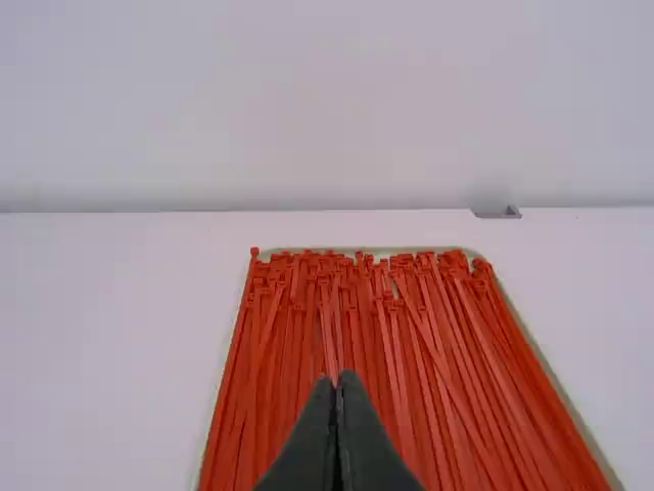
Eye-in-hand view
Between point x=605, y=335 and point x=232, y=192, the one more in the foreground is point x=605, y=335.
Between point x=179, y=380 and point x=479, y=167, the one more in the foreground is point x=179, y=380.
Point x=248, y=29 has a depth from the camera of 18.1 in.
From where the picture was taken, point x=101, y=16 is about 17.5 in away.
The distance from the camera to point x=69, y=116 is 19.6 in.
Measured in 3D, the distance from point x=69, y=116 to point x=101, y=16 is 5.1 in.
